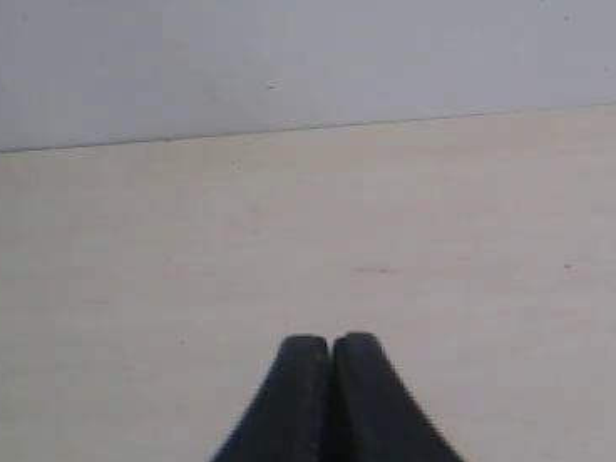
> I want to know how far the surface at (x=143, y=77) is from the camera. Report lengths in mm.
about 614 millimetres
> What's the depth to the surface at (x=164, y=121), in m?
about 0.647 metres
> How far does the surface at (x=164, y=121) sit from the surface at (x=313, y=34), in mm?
about 149 millimetres
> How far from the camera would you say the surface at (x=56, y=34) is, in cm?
about 58.7 centimetres
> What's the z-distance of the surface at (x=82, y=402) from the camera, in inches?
about 20.2 inches
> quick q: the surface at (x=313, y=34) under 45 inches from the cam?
yes
